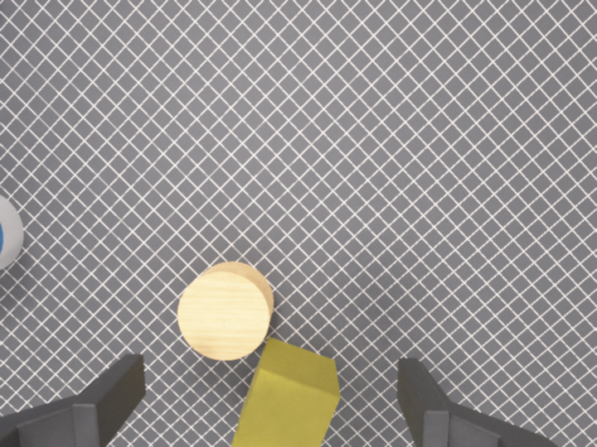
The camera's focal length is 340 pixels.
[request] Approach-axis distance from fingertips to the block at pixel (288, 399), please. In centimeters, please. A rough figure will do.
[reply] Looks like 5 cm.
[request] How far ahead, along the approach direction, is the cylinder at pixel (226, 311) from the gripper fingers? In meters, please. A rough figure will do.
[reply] Something like 0.06 m.
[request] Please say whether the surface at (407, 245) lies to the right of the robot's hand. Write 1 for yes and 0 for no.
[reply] 1
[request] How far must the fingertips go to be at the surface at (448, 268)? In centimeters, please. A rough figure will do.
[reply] Looks like 14 cm.
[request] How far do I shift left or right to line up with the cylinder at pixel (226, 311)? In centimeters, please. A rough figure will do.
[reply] Roughly 3 cm left for the cylinder at pixel (226, 311).
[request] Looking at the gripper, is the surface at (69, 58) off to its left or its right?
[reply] Should be left.
